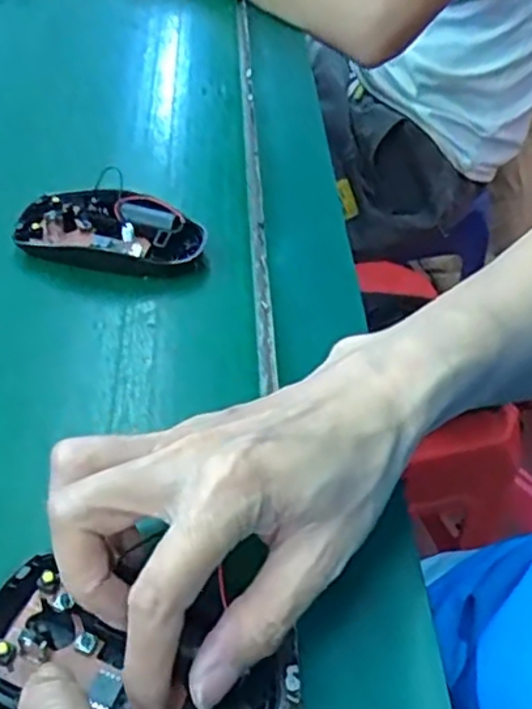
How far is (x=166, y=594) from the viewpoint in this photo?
0.214 m

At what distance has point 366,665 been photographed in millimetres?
252

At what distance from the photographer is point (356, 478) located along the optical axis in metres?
0.244

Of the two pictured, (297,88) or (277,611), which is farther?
(297,88)

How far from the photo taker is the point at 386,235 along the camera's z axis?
93.9 centimetres

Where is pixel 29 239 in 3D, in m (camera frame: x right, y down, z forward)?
(-0.132, -0.064, 0.408)

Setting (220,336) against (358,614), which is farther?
(220,336)

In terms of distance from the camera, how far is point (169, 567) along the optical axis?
0.216 m

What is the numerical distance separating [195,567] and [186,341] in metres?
0.173

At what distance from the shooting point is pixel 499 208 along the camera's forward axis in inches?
52.62

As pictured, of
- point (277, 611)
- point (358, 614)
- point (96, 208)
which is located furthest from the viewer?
point (96, 208)

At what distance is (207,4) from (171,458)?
0.601 metres

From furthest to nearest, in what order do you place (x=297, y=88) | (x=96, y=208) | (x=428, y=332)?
1. (x=297, y=88)
2. (x=96, y=208)
3. (x=428, y=332)

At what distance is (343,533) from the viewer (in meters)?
0.242

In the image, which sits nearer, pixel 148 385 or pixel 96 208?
pixel 148 385

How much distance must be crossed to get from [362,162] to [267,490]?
2.436 feet

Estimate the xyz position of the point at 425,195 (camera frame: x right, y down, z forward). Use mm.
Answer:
(201, -201, 936)

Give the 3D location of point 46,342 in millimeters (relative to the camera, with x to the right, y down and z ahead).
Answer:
(-109, -6, 362)

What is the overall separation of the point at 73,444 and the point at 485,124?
78.5 centimetres

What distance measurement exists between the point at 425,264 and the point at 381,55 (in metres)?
0.465

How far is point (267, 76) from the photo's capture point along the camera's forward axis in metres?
0.619

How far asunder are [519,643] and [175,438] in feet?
0.444

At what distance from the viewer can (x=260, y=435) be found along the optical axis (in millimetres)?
239
